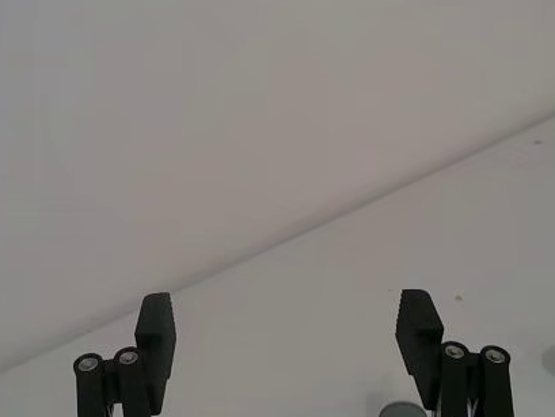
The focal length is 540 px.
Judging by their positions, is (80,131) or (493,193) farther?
(493,193)

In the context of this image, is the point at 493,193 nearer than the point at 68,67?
No

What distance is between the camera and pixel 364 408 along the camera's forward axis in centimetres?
27.8

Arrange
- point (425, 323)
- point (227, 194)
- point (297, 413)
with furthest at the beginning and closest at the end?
point (227, 194)
point (297, 413)
point (425, 323)

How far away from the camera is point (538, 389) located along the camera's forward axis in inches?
11.04

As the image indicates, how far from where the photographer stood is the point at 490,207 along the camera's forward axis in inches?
17.85

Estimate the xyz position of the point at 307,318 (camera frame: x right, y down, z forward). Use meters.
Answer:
(0.019, 0.072, 0.345)

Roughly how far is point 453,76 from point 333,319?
0.293 metres

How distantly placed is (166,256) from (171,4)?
0.562 ft

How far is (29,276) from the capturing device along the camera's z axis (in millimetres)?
339

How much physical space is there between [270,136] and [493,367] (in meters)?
0.302

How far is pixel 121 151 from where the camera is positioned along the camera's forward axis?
34.9 centimetres

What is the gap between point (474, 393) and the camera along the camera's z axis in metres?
0.136

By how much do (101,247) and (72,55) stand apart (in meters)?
0.126

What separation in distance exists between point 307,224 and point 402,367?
0.188 m

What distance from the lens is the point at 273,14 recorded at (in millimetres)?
380

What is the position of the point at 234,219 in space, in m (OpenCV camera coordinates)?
(-0.034, 0.009, 0.421)

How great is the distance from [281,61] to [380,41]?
0.099 metres

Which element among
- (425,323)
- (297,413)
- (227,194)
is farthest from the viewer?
(227,194)

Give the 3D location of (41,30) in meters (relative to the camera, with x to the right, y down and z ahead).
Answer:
(-0.130, -0.098, 0.298)

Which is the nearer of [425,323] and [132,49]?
[425,323]

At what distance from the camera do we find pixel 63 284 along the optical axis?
354 millimetres

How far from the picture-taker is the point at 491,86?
55.2cm
